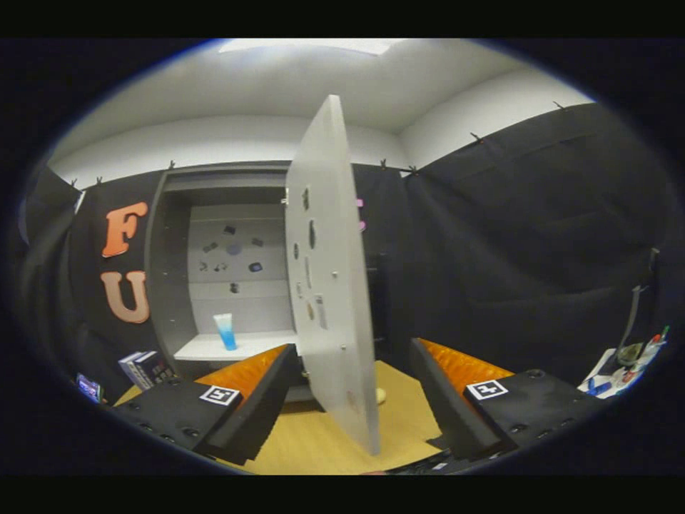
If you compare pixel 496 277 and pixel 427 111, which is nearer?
pixel 496 277

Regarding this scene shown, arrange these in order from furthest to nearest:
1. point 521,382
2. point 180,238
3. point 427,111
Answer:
1. point 427,111
2. point 180,238
3. point 521,382

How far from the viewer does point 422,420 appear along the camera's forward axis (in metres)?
0.540

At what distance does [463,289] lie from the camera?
1027 millimetres

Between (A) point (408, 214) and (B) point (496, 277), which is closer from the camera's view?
(B) point (496, 277)

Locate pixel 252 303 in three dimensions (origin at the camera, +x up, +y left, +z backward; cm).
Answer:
(-18.6, 32.0, -76.8)

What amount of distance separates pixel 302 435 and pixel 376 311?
0.759 meters

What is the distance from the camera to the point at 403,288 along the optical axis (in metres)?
1.186

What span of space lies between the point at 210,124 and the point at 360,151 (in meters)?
1.734

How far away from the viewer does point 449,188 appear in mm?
1153

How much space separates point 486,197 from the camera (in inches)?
36.64

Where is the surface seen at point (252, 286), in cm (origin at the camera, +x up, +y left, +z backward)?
(-11.7, 31.6, -77.6)

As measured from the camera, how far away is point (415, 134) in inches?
98.58

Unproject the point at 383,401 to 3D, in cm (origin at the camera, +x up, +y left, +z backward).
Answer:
(-60.3, -14.5, -68.9)

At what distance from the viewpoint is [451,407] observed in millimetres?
67

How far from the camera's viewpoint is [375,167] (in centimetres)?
133.9

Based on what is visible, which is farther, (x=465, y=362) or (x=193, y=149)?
(x=193, y=149)

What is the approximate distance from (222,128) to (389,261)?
2.172m

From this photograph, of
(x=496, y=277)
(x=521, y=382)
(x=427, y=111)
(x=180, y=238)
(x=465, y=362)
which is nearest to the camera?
(x=521, y=382)

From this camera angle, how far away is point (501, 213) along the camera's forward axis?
2.820 feet

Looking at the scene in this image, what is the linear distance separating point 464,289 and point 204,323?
1136 mm

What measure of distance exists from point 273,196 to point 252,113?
210.3 centimetres

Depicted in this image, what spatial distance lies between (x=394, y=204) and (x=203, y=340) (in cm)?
120.5
